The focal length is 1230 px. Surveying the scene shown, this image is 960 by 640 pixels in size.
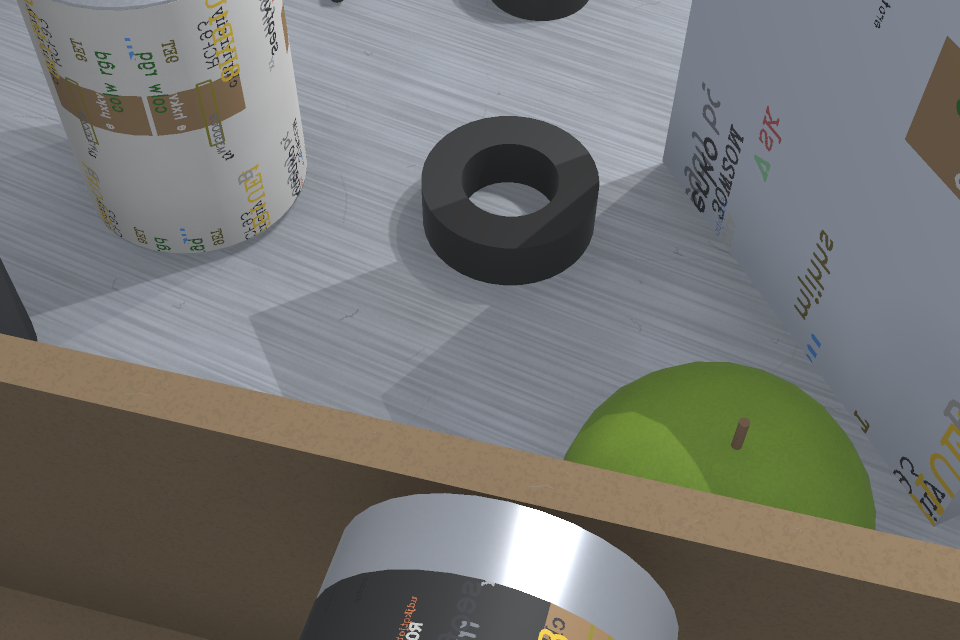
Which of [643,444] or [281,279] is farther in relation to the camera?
[281,279]

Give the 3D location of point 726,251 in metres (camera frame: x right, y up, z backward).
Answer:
(0.082, 0.023, -0.410)

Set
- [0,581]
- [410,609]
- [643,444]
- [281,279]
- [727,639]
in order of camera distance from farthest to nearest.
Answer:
[281,279], [0,581], [643,444], [727,639], [410,609]

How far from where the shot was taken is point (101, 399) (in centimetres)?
23.2

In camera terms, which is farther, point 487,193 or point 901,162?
point 487,193

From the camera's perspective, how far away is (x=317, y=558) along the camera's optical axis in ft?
0.868

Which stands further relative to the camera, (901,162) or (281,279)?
(281,279)

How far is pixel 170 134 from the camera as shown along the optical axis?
1.173 ft

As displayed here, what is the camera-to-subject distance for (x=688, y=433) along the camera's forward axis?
0.285 metres

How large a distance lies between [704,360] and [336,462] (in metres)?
0.185

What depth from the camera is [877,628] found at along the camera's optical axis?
0.739ft

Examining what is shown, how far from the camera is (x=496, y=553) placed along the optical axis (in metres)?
0.194

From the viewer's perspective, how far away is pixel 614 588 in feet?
0.649

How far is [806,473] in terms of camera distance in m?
0.280

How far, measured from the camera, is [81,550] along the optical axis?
0.974 ft

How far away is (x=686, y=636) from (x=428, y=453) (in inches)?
2.70

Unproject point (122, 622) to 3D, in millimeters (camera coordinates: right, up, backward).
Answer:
(-95, -81, -329)

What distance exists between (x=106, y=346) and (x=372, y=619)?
8.73 inches

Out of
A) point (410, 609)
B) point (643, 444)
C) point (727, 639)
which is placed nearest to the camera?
point (410, 609)

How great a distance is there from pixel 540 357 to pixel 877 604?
17.8cm

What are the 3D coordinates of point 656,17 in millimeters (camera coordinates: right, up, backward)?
(68, 117, -478)

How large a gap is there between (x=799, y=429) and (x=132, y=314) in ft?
0.705

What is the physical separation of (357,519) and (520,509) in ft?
0.105
